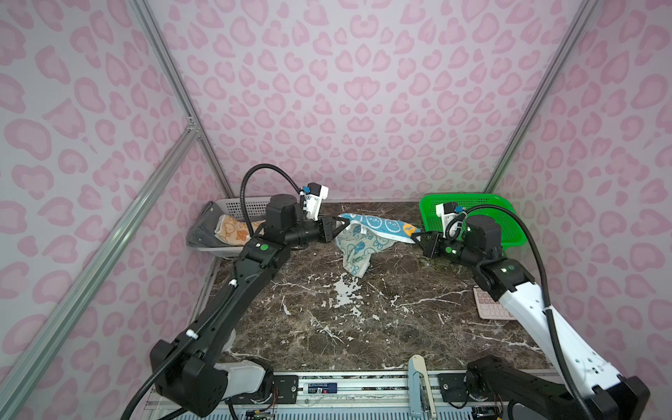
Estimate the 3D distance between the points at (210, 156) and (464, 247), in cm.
97.9
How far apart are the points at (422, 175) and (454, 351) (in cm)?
70.4
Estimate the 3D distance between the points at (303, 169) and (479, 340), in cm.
90.7
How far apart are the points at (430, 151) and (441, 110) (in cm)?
17.0
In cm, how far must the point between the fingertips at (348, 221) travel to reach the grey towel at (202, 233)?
58.2
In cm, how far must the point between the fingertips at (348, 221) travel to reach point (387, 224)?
11.3
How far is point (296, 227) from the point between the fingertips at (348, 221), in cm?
15.5
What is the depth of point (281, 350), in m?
0.823
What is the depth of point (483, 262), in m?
0.545
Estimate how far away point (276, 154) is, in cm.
107.6
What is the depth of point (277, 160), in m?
1.097
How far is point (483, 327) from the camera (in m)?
0.860
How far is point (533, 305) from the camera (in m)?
0.470
